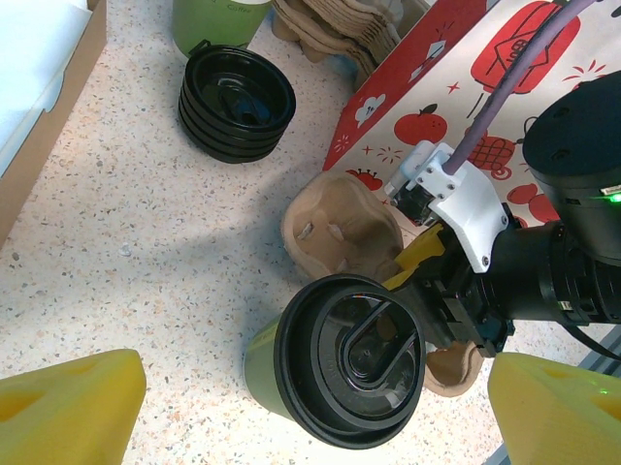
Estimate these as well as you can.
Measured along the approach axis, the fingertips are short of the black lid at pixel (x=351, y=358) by 7.1 centimeters.
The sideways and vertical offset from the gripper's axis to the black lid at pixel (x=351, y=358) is 1.8 centimeters right and 6.9 centimeters down.
